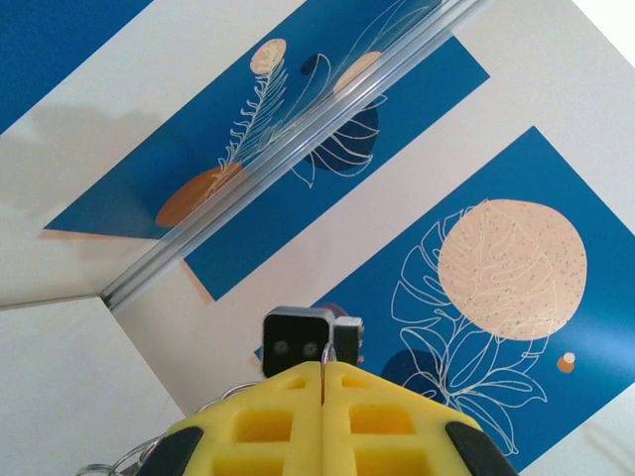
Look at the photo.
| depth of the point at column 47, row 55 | 26 centimetres |
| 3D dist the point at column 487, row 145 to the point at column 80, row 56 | 60 centimetres |
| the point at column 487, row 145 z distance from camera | 66 centimetres |
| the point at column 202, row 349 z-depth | 69 centimetres |
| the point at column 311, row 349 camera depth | 23 centimetres |
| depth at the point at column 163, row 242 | 67 centimetres |
